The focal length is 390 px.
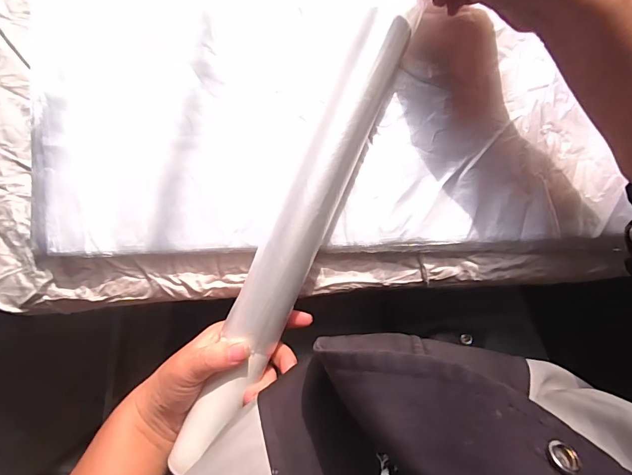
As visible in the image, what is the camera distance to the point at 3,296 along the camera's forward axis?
1.100 ft

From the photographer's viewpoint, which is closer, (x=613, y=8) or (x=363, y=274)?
(x=613, y=8)

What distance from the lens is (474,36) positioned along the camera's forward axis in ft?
1.04

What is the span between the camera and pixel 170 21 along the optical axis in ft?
1.06

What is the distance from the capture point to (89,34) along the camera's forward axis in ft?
1.07

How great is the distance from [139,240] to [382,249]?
0.20 metres

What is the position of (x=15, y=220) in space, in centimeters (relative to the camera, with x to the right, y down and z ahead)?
(-24.3, -1.4, 32.5)

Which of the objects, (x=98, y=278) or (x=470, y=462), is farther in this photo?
(x=98, y=278)

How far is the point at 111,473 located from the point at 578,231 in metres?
0.40

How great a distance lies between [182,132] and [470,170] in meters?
0.23

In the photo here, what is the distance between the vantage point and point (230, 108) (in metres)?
0.32

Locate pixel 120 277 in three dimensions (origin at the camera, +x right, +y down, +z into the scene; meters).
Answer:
(-0.162, 0.034, 0.330)

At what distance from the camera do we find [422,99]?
0.32 m

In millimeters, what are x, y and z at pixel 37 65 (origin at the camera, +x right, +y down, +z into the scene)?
(-225, -139, 325)

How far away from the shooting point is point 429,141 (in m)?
0.32

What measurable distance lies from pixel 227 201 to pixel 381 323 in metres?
0.25

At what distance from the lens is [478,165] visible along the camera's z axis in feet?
1.04

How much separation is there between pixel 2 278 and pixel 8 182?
0.264ft

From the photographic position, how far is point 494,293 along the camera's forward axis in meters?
0.47

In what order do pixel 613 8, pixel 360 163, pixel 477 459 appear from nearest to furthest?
pixel 477 459, pixel 613 8, pixel 360 163

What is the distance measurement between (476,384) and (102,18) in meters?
0.38

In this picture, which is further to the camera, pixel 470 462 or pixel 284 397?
pixel 284 397

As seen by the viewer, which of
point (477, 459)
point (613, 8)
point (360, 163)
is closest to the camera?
point (477, 459)
